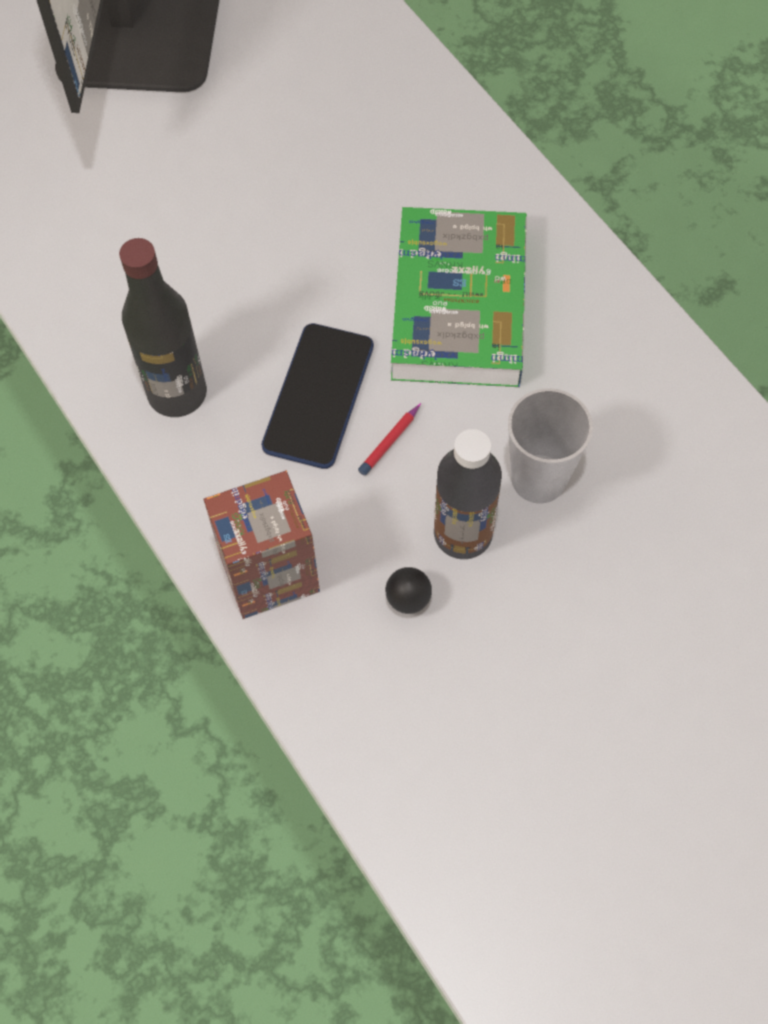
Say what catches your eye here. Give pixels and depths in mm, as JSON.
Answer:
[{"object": "bottle", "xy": [160, 334], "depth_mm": 1220}, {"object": "phone", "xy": [318, 396], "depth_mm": 1349}]

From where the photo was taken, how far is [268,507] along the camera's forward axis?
1.16 meters

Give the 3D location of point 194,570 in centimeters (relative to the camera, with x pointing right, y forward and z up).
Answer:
(-17.6, 128.1, -5.4)

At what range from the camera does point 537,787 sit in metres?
1.19

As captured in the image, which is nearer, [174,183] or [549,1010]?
[549,1010]

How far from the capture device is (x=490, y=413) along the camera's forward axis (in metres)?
1.35

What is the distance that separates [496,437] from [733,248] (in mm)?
1054

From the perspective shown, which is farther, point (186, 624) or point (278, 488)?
point (186, 624)

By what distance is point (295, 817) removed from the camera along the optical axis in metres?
1.84

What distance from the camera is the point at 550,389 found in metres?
1.24

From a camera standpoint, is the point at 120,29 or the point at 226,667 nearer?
the point at 120,29

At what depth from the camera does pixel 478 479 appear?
45.52 inches

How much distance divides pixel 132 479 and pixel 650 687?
0.52 m

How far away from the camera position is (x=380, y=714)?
122.1cm

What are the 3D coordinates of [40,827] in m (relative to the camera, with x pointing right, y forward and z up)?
(-0.458, 1.835, -0.421)

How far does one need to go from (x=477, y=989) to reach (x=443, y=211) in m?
0.76

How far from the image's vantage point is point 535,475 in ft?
4.07

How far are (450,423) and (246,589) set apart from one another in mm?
280
